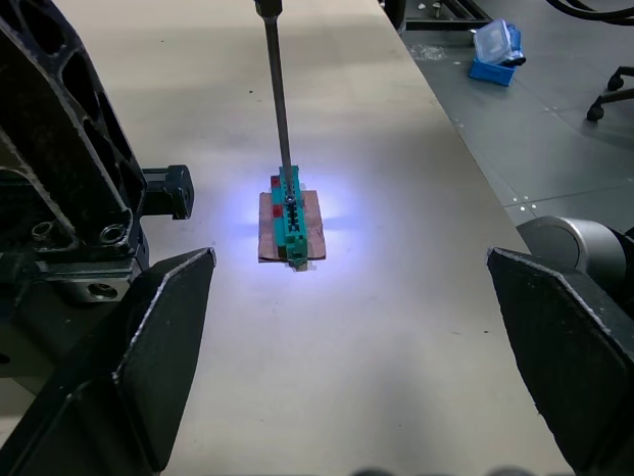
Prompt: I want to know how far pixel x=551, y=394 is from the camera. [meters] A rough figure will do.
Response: 0.08 meters, roughly.

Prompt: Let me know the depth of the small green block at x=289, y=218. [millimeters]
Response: 162 millimeters or so.

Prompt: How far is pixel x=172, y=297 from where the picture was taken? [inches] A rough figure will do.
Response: Roughly 3 inches.

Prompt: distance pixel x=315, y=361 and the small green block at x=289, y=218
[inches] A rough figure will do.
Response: Approximately 2 inches.

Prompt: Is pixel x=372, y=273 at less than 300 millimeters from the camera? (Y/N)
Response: Y.

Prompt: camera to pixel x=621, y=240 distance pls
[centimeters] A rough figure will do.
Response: Pixel x=621, y=240 sits about 31 centimeters away.

